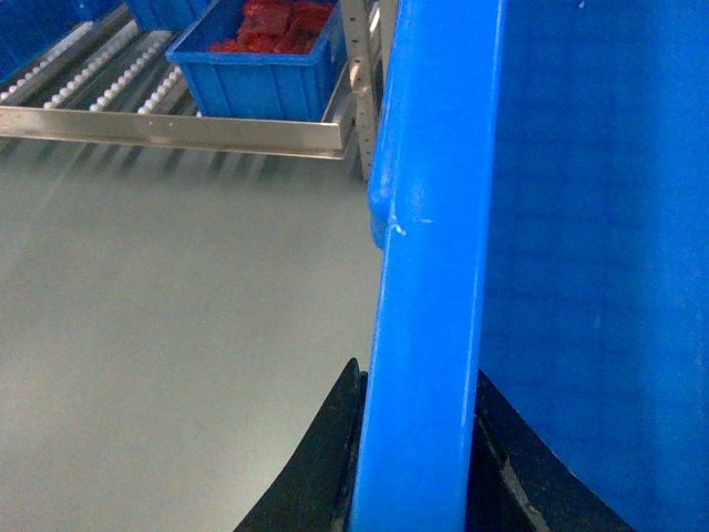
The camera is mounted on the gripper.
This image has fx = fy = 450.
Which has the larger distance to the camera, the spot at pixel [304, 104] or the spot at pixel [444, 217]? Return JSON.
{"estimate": "spot at pixel [304, 104]"}

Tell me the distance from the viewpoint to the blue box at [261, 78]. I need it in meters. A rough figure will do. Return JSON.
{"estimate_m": 1.06}

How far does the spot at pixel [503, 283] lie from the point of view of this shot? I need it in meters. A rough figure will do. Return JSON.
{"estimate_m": 0.22}

